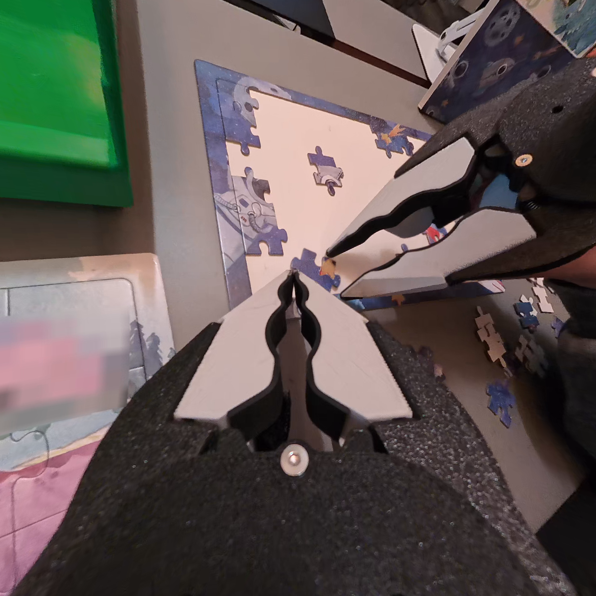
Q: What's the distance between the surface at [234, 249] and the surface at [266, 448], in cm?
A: 11.8 centimetres.
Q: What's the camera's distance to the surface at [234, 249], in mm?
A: 161 millimetres.
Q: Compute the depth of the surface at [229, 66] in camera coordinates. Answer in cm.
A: 21.2 centimetres.
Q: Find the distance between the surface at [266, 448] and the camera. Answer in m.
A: 0.134 metres.
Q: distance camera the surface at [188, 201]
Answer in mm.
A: 159 millimetres.
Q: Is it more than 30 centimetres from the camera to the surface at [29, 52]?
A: No.
